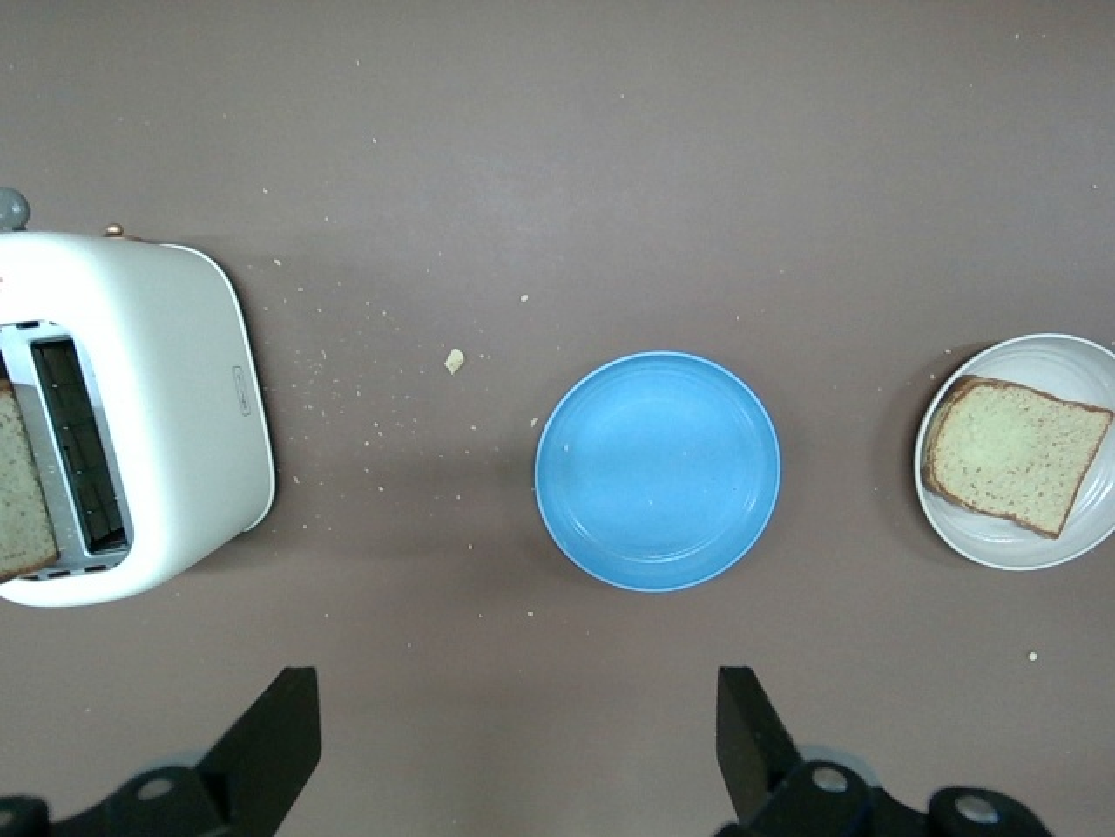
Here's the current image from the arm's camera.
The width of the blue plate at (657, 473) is 20 centimetres.
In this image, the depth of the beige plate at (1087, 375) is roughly 55 centimetres.
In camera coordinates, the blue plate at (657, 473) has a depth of 56 centimetres.
